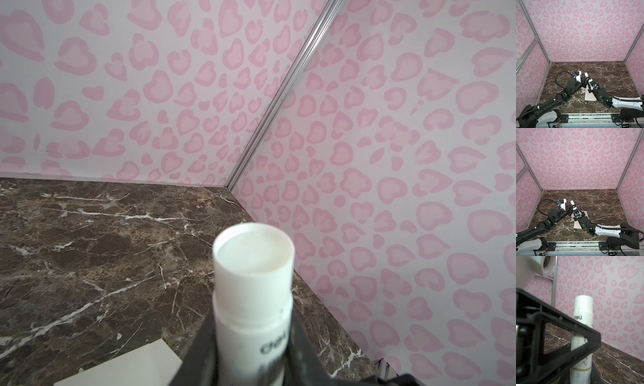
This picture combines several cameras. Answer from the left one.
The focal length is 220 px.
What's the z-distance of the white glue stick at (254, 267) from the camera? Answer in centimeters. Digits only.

5.8

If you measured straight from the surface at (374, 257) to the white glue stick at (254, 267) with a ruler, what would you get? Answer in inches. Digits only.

27.2

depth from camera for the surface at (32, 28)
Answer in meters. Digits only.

0.330

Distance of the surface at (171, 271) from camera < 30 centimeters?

No

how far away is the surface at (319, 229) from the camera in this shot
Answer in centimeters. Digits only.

72.8

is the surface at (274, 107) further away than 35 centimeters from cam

Yes

